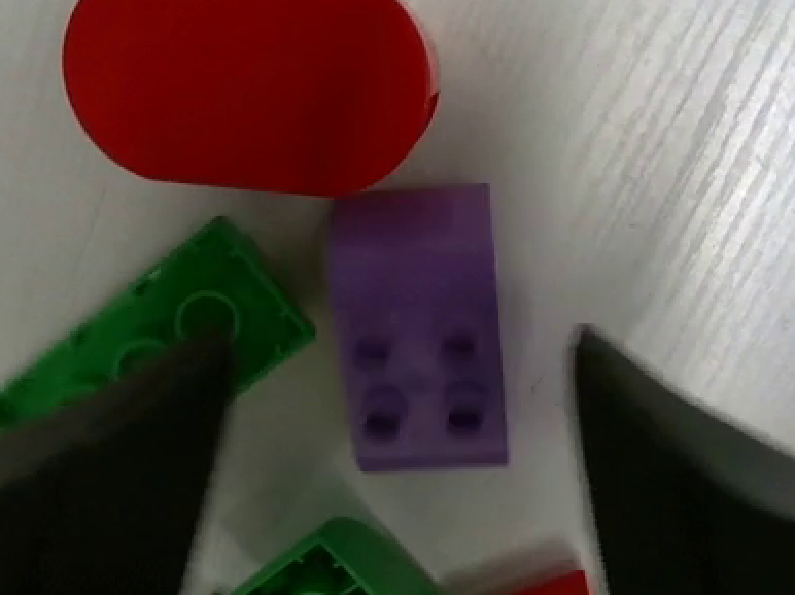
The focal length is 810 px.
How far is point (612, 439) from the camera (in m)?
0.113
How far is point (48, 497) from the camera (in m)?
0.079
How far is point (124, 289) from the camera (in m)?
0.177
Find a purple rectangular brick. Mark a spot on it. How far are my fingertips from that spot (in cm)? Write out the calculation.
Where the fingertips would meet: at (398, 343), depth ≈ 14.9 cm
Purple rectangular brick: at (412, 256), depth ≈ 14.8 cm
Forward = object depth − fingertip depth = 14.8 − 14.9 = -0.1 cm
Right of the fingertips ≈ 0.3 cm
Down from the fingertips ≈ -1.6 cm
Straight-line distance = √(forward² + right² + down²) = √((-0.1)² + 0.3² + (-1.6)²) = 1.6 cm
